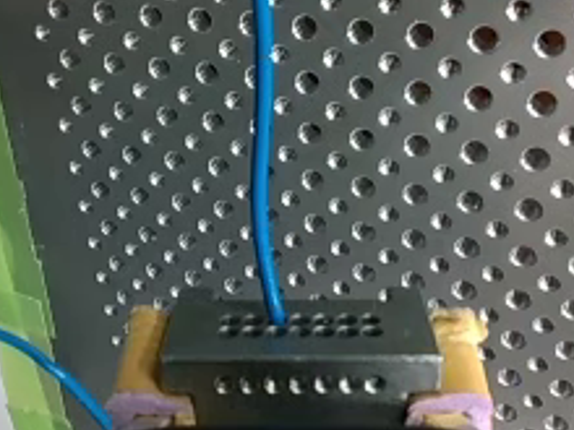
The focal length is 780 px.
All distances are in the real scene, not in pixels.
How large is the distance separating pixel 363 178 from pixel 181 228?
0.291ft

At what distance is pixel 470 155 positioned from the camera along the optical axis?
275mm

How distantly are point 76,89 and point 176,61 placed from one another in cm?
5.1

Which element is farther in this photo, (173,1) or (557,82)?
(173,1)

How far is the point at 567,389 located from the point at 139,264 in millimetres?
193

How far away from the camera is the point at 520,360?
311 millimetres

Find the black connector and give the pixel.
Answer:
[298, 329]

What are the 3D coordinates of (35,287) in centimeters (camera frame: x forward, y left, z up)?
(40.0, 12.8, -3.7)

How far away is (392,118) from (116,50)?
11.0 cm

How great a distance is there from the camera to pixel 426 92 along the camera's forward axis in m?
0.272

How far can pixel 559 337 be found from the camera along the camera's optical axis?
29.9 cm

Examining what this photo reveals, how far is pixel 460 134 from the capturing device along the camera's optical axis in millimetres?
270

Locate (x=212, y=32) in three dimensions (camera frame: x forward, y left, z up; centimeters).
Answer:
(28.4, 2.7, 6.6)

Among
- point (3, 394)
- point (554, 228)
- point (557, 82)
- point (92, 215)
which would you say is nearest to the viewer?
point (557, 82)

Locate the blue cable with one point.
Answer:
(262, 123)

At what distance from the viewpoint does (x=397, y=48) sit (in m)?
0.262

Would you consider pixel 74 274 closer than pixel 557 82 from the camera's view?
No

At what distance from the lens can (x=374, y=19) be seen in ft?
0.850

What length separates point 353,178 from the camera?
0.295 m
